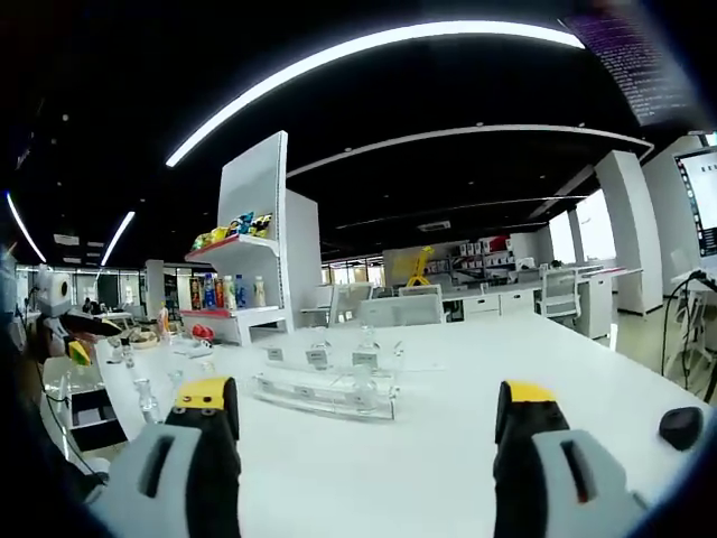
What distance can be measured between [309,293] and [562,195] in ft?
19.502

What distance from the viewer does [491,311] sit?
7.258ft

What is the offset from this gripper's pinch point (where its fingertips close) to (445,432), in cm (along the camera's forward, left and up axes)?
(16.0, -10.7, -19.2)

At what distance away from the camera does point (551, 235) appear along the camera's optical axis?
17.338 ft

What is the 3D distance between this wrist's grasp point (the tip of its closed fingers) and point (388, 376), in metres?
0.302

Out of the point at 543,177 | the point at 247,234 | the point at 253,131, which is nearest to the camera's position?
the point at 247,234

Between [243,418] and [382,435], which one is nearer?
[382,435]

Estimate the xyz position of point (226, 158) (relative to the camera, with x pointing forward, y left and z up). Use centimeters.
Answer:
(255.1, 193.4, 153.3)

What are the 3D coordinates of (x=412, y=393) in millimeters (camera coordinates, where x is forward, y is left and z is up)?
(443, -94, -259)

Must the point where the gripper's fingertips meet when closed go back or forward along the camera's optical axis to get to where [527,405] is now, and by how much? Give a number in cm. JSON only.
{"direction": "back", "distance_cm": 5.7}

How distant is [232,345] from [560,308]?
2.856 meters

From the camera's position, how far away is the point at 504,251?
5.593 m

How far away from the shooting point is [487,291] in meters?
2.436

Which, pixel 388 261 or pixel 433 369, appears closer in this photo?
pixel 433 369

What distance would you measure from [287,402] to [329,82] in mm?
2536

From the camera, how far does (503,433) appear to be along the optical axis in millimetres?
67

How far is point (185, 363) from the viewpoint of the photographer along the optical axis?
2.082 feet

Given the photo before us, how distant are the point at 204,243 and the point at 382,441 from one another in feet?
5.190

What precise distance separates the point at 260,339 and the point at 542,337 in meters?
1.283

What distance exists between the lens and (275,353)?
503 millimetres

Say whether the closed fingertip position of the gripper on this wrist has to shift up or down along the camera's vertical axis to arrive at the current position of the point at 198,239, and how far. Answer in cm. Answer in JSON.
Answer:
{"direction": "up", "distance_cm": 27.1}

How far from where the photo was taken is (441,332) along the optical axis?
3.216ft

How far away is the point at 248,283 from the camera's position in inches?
53.67

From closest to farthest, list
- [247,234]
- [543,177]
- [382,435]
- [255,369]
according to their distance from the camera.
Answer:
[382,435] → [255,369] → [247,234] → [543,177]

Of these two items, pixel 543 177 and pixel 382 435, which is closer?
pixel 382 435

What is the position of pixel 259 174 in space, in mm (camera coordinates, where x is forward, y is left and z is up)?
(1414, 751, 665)

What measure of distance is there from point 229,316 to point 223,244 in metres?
0.390
